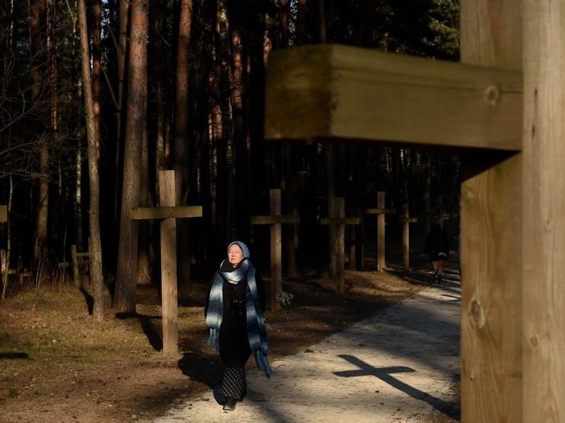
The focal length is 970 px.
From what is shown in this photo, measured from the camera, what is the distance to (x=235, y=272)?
445 inches

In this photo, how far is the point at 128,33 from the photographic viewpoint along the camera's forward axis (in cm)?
2158

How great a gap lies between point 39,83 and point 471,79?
19.2 meters

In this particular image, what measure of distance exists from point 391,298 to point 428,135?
2157cm

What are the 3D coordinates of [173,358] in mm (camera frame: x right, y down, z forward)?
(-1570, 2130, 14123)

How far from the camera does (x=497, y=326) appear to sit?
88.3 inches

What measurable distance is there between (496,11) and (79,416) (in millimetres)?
9066

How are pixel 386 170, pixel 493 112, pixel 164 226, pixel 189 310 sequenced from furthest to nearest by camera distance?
pixel 386 170 > pixel 189 310 > pixel 164 226 > pixel 493 112

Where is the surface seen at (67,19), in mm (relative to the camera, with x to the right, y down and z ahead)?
(-8228, -7350, 37269)

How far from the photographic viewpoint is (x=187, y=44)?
21.9 m

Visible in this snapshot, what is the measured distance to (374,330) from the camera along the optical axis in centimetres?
1760

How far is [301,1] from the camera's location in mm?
28866

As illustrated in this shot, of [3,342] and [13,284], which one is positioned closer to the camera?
[3,342]

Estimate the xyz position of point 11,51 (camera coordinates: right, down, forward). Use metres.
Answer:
(-6.81, -4.04, 24.58)

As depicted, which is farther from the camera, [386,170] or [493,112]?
[386,170]

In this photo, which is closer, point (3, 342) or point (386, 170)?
point (3, 342)

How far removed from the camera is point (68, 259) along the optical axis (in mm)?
34637

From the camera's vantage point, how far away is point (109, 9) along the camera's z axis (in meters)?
34.5

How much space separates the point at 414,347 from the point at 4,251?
37.1 feet

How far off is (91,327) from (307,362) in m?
4.77

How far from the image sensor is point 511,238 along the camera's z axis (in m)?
2.21

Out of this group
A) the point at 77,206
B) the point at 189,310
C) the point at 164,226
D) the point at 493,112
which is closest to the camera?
the point at 493,112

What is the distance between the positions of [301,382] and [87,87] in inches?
331
